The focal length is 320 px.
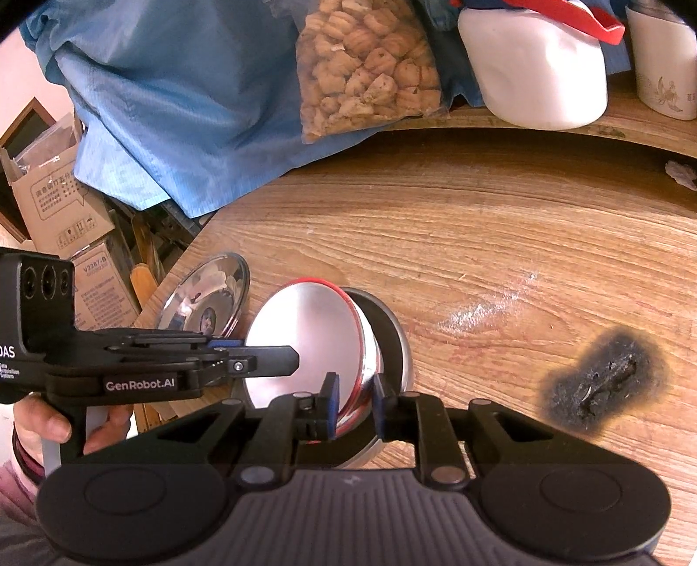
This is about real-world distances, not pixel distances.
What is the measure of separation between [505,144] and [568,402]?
0.278 m

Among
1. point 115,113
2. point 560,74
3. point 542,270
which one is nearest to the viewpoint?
point 560,74

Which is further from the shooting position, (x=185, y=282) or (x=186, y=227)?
(x=186, y=227)

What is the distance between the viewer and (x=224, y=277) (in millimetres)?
362

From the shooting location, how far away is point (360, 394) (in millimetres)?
130

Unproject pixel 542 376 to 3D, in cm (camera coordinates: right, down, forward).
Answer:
(11.7, 5.5, 16.5)

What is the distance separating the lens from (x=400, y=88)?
24.8 cm

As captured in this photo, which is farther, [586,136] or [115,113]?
[115,113]

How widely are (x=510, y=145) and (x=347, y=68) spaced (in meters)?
0.189

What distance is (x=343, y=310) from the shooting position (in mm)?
155

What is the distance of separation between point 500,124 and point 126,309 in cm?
69.2

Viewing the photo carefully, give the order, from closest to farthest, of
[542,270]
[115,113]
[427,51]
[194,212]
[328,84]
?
[542,270] < [427,51] < [328,84] < [115,113] < [194,212]

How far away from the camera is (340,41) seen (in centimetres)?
23.4

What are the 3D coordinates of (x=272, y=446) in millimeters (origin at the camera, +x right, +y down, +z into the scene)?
(-17, 37, 65)

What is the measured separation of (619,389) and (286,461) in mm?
189

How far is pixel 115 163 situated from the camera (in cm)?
40.0

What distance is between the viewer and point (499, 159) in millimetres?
297

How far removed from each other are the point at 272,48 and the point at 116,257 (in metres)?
0.493

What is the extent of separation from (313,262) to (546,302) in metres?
0.224

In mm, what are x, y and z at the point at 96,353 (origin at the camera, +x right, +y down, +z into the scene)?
(-130, 34, 127)

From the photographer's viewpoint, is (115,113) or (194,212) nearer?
(115,113)

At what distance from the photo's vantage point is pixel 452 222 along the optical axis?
10.83 inches

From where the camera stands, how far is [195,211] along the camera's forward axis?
0.536m
